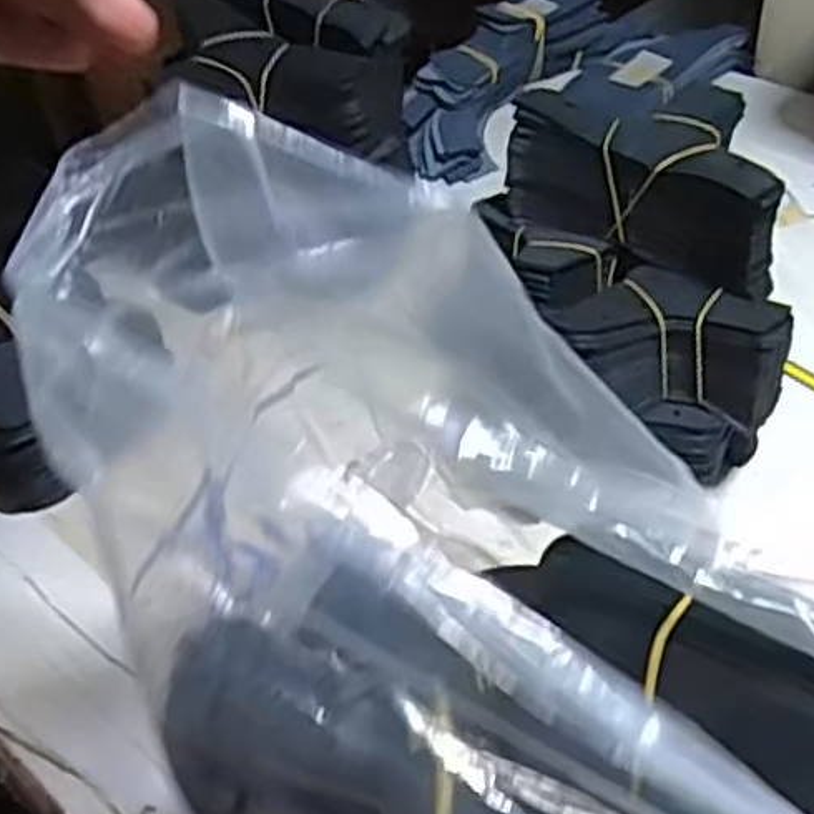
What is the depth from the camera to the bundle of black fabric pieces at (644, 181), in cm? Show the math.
Edge pixels: (509, 139), (773, 230)
Physical span across the view ≈ 13.0 cm
Apparent span = √((773 − 509)² + (230 − 139)²) = 279 px
Focal length ≈ 1030 px
Depth = focal length × physical span ÷ apparent span = 1030 × 13.0 ÷ 279 = 48.0 cm
